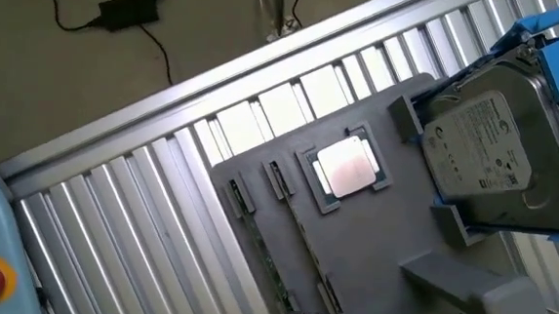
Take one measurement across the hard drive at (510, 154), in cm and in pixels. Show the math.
True span ≈ 10.2 cm
Opposite edges: (472, 70), (545, 230)
Apparent span = sqrt((545 - 472)^2 + (230 - 70)^2) = 176 px
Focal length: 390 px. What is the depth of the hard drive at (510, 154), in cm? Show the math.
Distance = focal length * true span / apparent span = 390 * 10.2 / 176 = 22.6 cm
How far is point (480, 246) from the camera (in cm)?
33.0
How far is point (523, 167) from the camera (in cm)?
21.2
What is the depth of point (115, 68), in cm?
118.6
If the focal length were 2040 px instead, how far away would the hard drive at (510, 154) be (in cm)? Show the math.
Distance = focal length * true span / apparent span = 2040 * 10.2 / 176 = 118.2 cm
